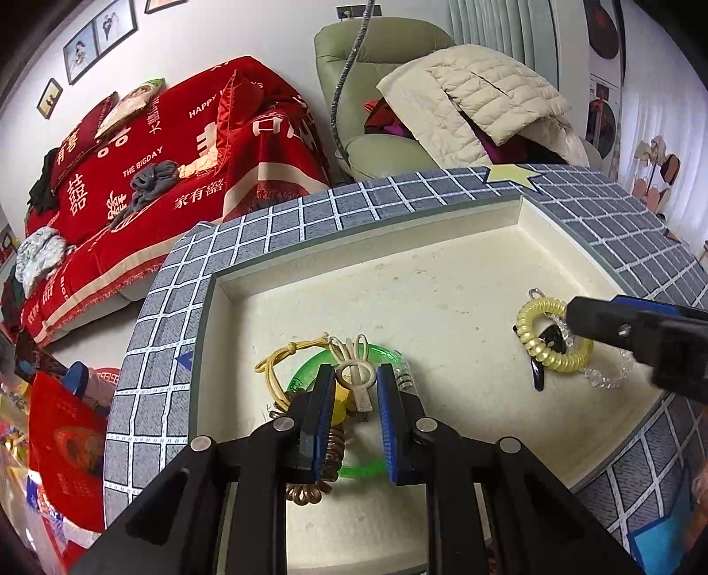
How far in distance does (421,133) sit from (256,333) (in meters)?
0.585

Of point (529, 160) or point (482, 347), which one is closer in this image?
point (482, 347)

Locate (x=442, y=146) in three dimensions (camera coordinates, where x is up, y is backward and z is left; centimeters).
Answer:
(34.4, -50.8, -18.8)

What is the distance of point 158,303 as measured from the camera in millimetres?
236

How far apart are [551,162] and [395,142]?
423 mm

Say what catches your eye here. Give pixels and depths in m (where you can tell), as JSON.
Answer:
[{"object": "yellow cord", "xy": [283, 363]}, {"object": "tray", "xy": [443, 283], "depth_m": 0.195}, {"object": "brown coil", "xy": [332, 448]}, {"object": "green bangle", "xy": [310, 376]}, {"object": "white clip", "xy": [354, 381], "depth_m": 0.127}]

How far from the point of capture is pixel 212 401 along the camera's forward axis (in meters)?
0.140

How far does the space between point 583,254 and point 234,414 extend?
28.0 centimetres

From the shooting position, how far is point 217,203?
0.755 metres

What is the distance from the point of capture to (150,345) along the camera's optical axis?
19.7cm

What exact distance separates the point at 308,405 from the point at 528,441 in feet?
0.384

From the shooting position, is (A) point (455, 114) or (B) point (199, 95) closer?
(A) point (455, 114)

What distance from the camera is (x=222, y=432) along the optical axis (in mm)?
136

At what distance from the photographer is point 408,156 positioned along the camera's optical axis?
1.761 ft

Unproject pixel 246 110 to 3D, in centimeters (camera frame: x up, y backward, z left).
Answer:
(69.5, -74.8, 40.1)

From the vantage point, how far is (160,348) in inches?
7.69

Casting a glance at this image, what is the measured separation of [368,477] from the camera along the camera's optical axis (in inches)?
4.55
